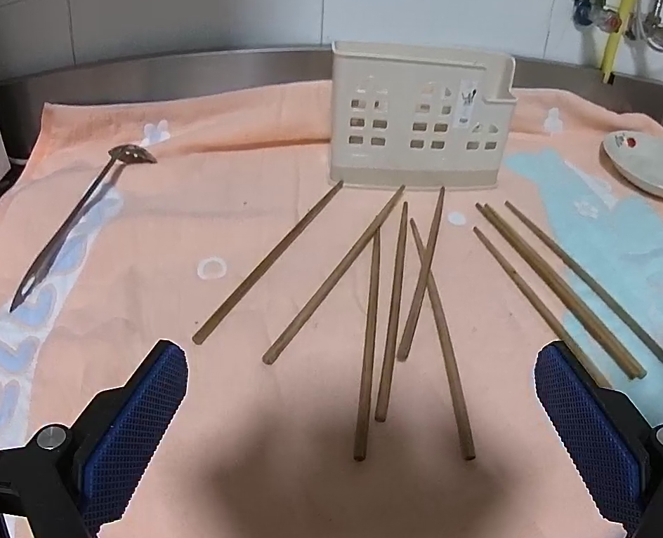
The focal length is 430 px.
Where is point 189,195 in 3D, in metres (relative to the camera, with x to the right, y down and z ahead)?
(-0.145, -0.072, 0.419)

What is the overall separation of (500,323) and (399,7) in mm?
403

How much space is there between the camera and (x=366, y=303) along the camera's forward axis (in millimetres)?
323

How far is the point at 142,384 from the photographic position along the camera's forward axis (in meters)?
0.088

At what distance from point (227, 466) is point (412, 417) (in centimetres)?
11.4

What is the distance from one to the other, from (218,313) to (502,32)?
513 millimetres

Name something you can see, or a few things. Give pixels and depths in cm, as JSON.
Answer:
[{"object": "long metal slotted spoon", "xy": [48, 252], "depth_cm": 33.4}]

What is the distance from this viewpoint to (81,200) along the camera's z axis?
373 mm

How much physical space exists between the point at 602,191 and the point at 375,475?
0.453 meters

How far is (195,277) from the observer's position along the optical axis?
337 mm

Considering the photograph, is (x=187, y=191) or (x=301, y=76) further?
(x=301, y=76)

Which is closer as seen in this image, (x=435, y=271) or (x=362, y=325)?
(x=362, y=325)

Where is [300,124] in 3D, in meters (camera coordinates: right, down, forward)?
(-0.038, -0.172, 0.496)

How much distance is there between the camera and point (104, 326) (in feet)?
0.946

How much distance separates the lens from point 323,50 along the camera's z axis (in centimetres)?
47.0

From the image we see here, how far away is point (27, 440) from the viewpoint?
21.5cm

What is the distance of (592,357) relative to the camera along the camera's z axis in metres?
0.281

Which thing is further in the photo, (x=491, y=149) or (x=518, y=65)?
(x=518, y=65)
